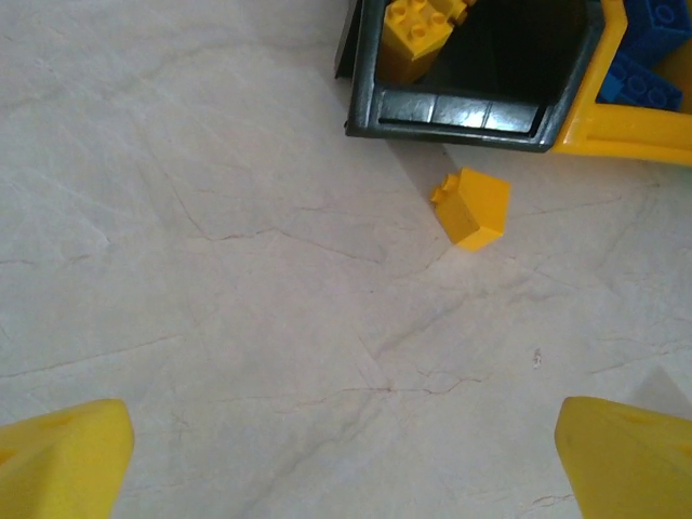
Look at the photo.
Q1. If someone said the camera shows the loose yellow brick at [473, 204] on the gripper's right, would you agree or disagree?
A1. agree

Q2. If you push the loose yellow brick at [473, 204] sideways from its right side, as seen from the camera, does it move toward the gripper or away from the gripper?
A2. toward the gripper

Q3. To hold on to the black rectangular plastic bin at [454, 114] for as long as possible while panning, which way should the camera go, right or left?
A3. right

